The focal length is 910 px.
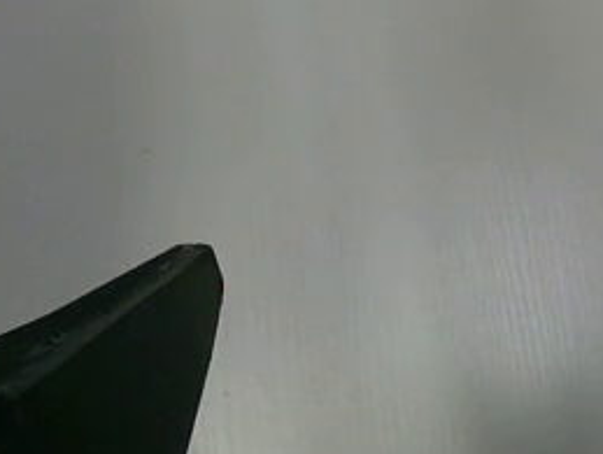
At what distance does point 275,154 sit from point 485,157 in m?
0.096

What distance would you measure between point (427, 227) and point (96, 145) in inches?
5.62

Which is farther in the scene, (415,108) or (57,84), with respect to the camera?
(415,108)

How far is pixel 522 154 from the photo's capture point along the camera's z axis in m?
0.415

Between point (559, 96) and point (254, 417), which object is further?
point (559, 96)

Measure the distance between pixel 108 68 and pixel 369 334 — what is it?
0.155 m

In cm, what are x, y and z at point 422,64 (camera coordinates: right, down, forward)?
(5.5, -7.4, 40.7)

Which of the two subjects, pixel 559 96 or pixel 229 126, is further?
pixel 559 96

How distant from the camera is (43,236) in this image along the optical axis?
0.378 m

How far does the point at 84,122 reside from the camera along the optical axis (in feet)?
1.251

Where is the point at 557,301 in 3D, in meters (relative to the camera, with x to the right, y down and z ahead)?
(0.119, 0.035, 0.417)

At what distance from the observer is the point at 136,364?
123 millimetres

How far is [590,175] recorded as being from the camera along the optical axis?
421mm

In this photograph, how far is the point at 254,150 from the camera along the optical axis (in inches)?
15.47

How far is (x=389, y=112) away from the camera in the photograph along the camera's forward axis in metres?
0.404

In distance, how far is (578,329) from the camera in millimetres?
418

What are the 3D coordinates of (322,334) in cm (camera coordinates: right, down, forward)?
(1.0, 4.5, 39.7)

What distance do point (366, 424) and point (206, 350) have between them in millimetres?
259

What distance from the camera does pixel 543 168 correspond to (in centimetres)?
41.7

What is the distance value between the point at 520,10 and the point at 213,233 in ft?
0.575

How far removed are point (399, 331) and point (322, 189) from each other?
71 mm
